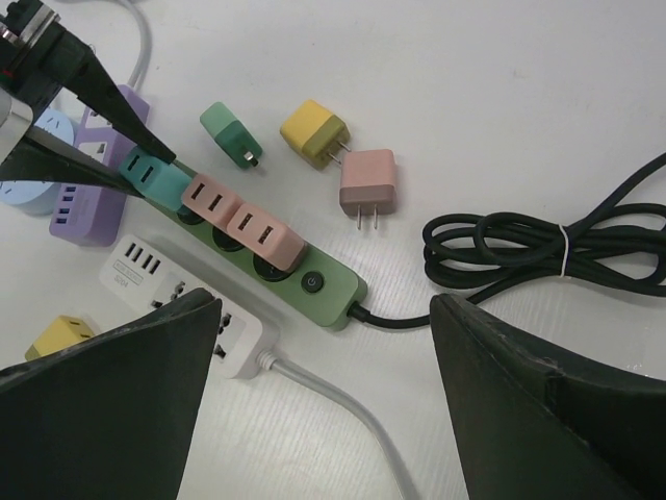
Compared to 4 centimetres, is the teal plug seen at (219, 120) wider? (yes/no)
No.
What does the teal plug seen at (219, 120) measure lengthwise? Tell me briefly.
That's around 6.2 centimetres.
